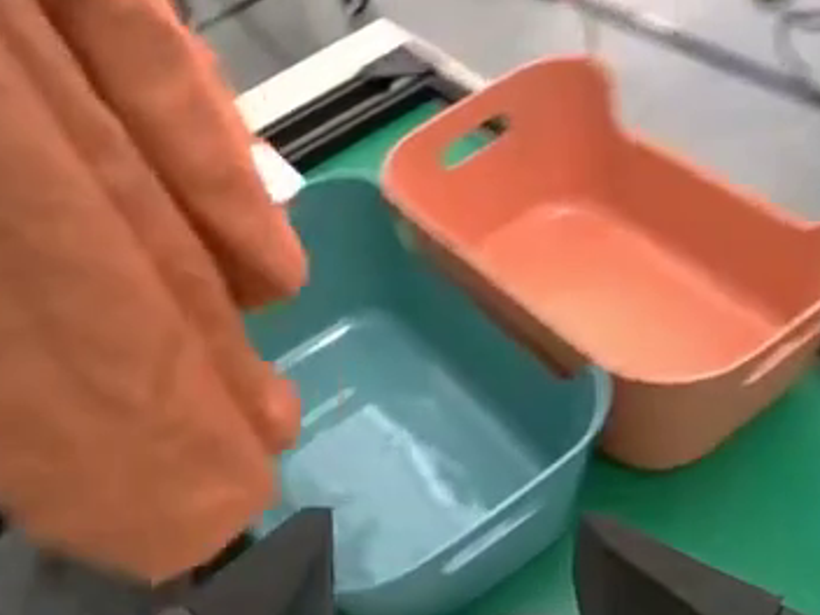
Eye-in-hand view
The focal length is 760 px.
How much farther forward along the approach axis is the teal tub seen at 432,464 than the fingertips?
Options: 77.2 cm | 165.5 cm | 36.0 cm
36.0 cm

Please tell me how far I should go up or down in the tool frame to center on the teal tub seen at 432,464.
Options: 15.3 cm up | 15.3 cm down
15.3 cm down

